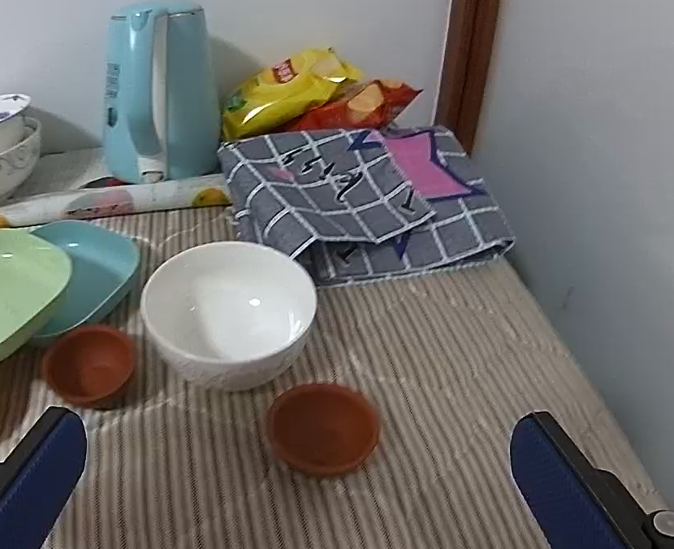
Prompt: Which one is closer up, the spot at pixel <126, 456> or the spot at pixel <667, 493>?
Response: Looking at the spot at pixel <126, 456> and the spot at pixel <667, 493>, what sits nearer the lens is the spot at pixel <126, 456>.

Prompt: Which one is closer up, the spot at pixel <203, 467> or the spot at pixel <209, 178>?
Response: Looking at the spot at pixel <203, 467> and the spot at pixel <209, 178>, what sits nearer the lens is the spot at pixel <203, 467>.

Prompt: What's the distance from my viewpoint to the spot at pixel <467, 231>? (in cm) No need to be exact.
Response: The spot at pixel <467, 231> has a depth from the camera of 49 cm.

